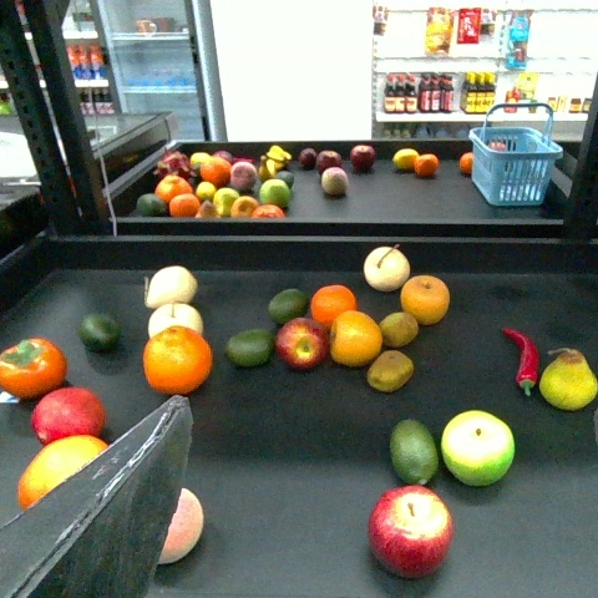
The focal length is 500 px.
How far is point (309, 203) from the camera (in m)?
1.457
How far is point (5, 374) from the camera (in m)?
0.682
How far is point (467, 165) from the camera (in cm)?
169.0
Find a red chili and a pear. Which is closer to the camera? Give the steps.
Red chili: at (523, 359), depth: about 76.7 cm
Pear: at (569, 380), depth: about 67.9 cm
Depths: 67.9 < 76.7
Closer: pear
